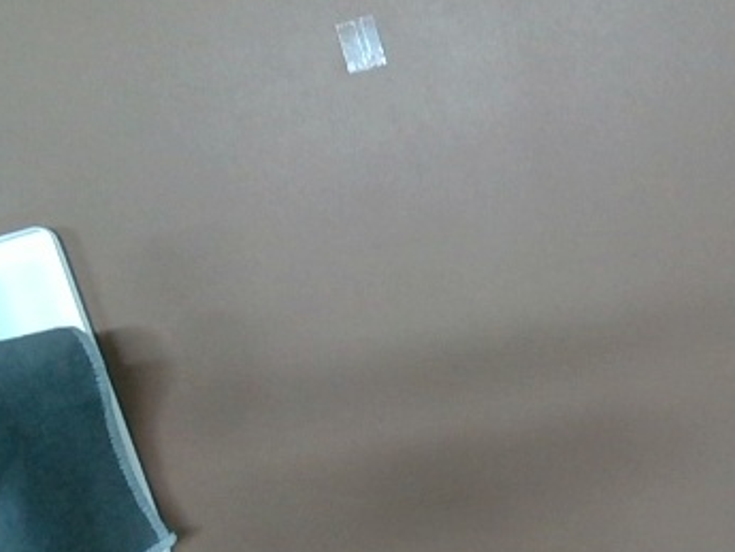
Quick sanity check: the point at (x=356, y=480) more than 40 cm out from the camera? yes
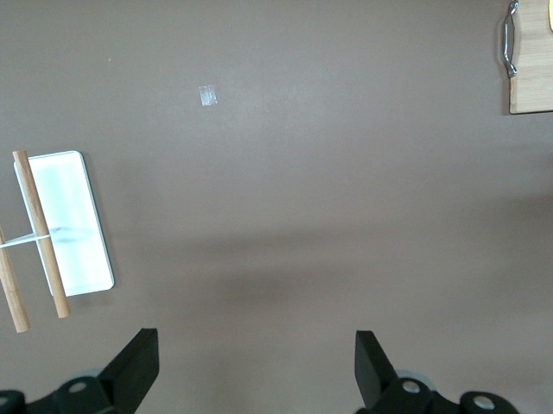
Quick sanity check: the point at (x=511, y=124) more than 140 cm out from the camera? no
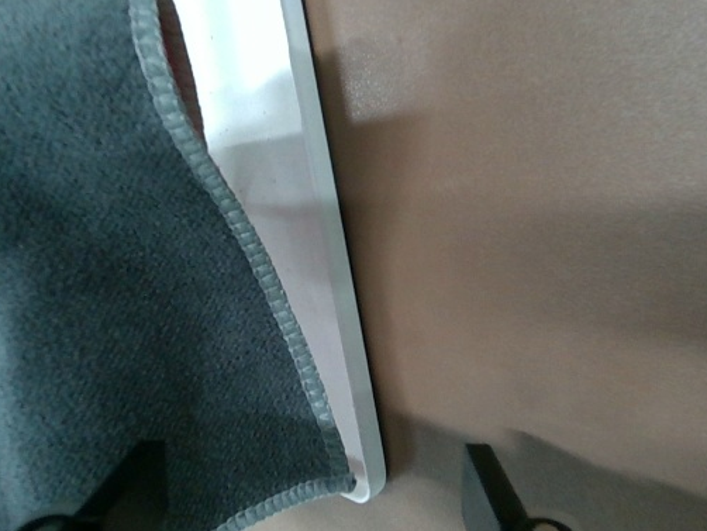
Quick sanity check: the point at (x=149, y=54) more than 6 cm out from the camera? yes
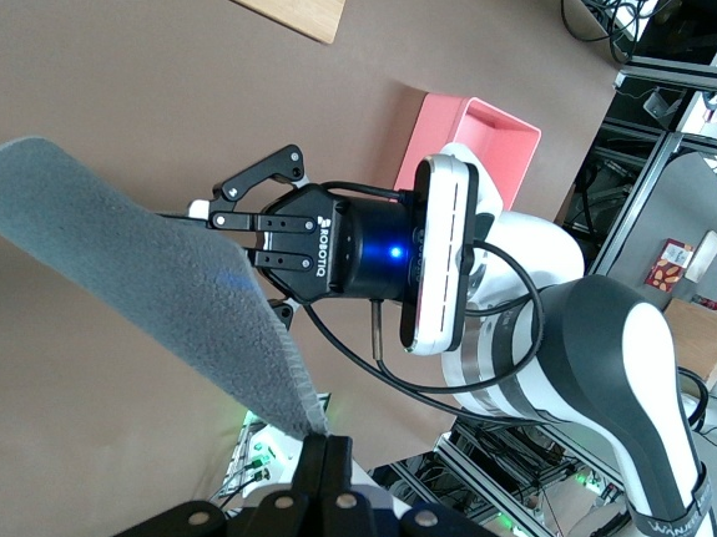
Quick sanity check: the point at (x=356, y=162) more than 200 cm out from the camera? no
